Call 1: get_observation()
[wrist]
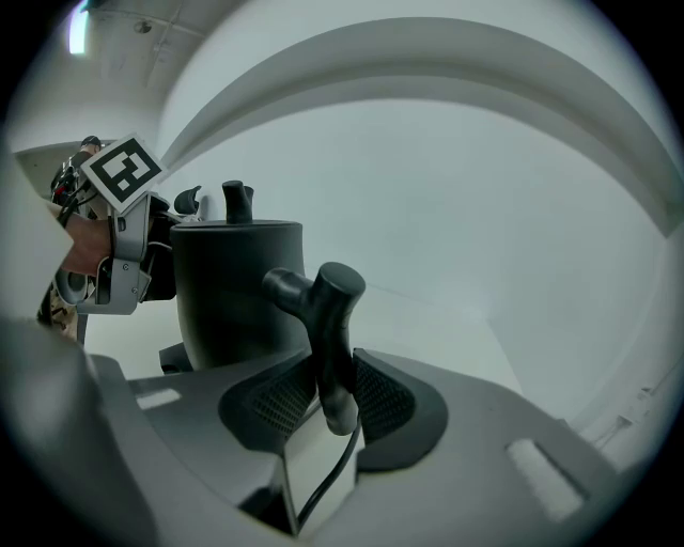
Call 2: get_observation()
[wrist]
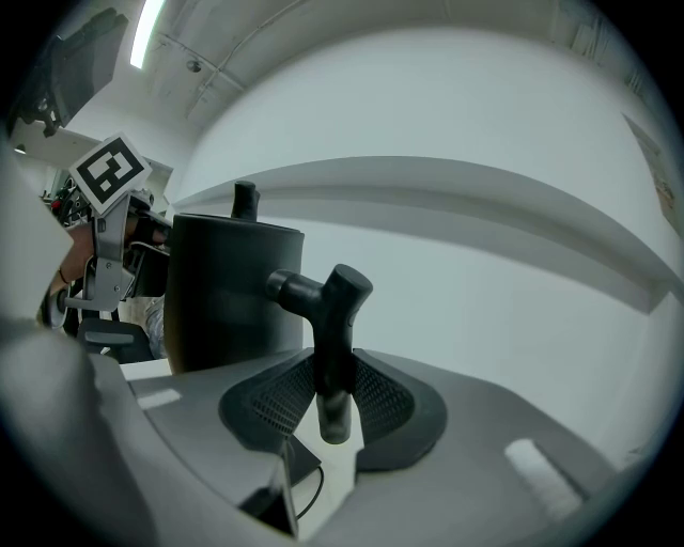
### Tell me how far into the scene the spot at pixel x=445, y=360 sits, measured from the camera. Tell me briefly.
It's roughly 39.7 cm from the lens.

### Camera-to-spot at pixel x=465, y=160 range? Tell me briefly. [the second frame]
I'd say 27.4 cm.

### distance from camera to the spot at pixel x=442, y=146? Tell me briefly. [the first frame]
30.7 cm or so.

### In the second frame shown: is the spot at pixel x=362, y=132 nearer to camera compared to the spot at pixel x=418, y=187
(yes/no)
Yes

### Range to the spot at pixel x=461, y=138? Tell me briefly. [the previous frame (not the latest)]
27.9 cm.

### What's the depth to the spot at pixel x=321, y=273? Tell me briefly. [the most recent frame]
61.0 cm from the camera.

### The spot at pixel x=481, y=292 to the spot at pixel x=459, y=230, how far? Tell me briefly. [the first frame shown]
They're about 18.1 cm apart.

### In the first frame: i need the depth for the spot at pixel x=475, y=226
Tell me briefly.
32.6 cm, roughly.

